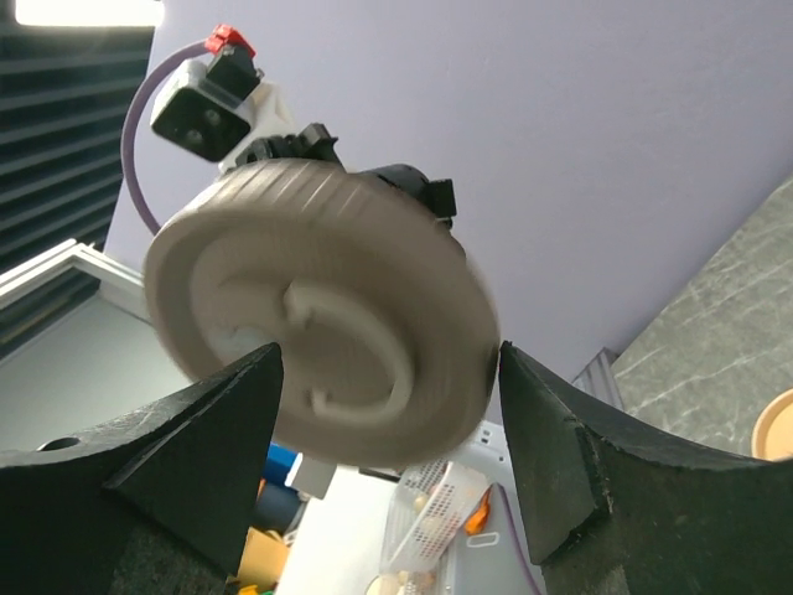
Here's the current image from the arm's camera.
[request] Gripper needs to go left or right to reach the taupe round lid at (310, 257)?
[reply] left
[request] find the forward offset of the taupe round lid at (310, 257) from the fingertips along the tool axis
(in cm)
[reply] 0.5 centimetres
